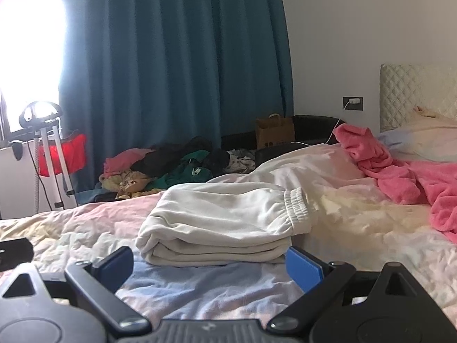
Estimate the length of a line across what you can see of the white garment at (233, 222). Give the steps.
Actual size: about 33.1 cm
Edges: (140, 227), (310, 219)
Size in the image = sqrt((310 - 140)^2 + (227 - 219)^2) = 170 px
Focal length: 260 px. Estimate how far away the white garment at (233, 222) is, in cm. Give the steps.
Depth = focal length * actual size / size in the image = 260 * 33.1 / 170 = 50.6 cm
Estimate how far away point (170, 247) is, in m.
0.494
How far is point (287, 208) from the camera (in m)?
0.494
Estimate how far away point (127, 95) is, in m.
1.688
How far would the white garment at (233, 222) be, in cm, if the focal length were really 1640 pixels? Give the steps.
Depth = focal length * actual size / size in the image = 1640 * 33.1 / 170 = 319.3 cm
